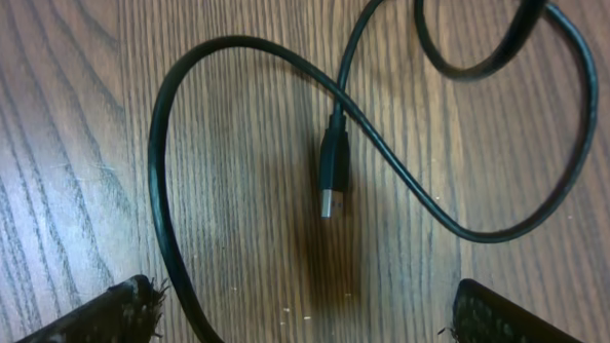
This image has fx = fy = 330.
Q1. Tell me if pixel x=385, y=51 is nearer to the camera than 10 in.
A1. Yes.

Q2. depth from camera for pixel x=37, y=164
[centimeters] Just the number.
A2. 16.0

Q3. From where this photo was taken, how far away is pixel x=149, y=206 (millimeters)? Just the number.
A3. 162

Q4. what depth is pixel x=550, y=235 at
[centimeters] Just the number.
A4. 16.9

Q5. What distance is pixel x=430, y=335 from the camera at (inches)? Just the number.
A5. 6.5

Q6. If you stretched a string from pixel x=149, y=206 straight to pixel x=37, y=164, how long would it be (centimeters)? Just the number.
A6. 5.7

